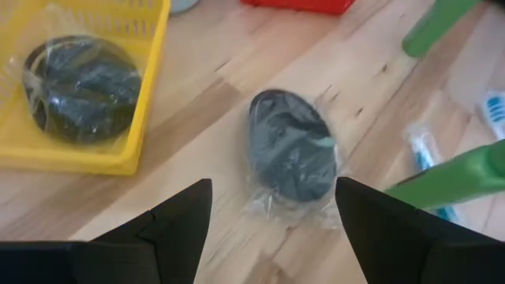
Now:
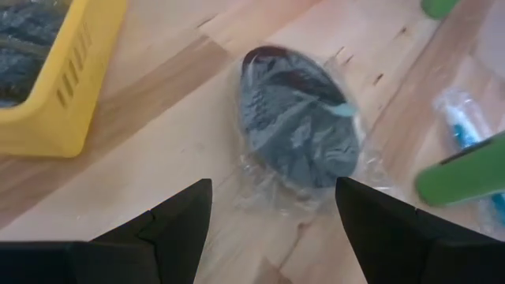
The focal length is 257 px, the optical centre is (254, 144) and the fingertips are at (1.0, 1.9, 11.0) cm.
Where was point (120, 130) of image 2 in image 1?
[160, 154]
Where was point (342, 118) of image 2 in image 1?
[324, 148]
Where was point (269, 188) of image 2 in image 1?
[267, 201]
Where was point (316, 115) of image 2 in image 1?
[304, 146]
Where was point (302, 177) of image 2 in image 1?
[290, 193]
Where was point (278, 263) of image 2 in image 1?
[271, 255]
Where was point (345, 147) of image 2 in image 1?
[323, 171]
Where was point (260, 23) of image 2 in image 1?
[266, 65]
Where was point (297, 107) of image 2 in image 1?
[290, 140]
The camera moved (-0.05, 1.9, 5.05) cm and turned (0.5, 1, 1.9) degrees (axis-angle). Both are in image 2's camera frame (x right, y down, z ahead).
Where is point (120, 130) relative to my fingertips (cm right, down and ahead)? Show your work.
Same point in image 1: (160, 154)
Lens distortion: small
With the camera's turn undone = (160, 154) rotated by (-0.5, -1, -1.9) degrees = (155, 160)
Disparity in x = 155 − 120 = 35 px
Pixels from centre = 155 − 254 = -99 px
Depth = (focal length × move right − pixels from centre × move ahead) ÷ disparity = (257 × (-0.05) − (-99) × 5.05) ÷ 35 = (-12.85 − (-499.95)) ÷ 35 = 487.1 ÷ 35 = 13.9 cm
Right of the camera = (x − centre x) × depth ÷ focal length = (120 − 254) × 13.9 ÷ 257 = -7.2 cm
Down from the camera = (y − centre y) × depth ÷ focal length = (130 − 144) × 13.9 ÷ 257 = -0.8 cm
From the fingertips = (right, down, depth) − fingertips = (-7.2, -0.8, 13.9) − (1.0, 1.9, 11.0) = (-8.2, -2.7, 2.9) cm
Would closing now pinch that exact spot? no
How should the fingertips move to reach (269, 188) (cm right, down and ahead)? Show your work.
Same point in image 1: (267, 201)
Lens distortion: small
With the camera's turn undone = (267, 201) rotated by (-0.5, -1, -1.9) degrees = (264, 203)
Disparity in y = 203 − 188 = 15 px
Pixels from centre = 203 − 144 = 59 px
Depth = (focal length × move down − pixels from centre × move ahead) ÷ disparity = (257 × 1.9 − 59 × 5.05) ÷ 15 = (488.3 − 297.95) ÷ 15 = 190.35 ÷ 15 = 12.7 cm
Right of the camera = (x − centre x) × depth ÷ focal length = (269 − 254) × 12.7 ÷ 257 = 0.7 cm
Down from the camera = (y − centre y) × depth ÷ focal length = (188 − 144) × 12.7 ÷ 257 = 2.2 cm
From the fingertips = (right, down, depth) − fingertips = (0.7, 2.2, 12.7) − (1.0, 1.9, 11.0) = (-0.3, 0.3, 1.7) cm
Would closing now pinch that exact spot? no
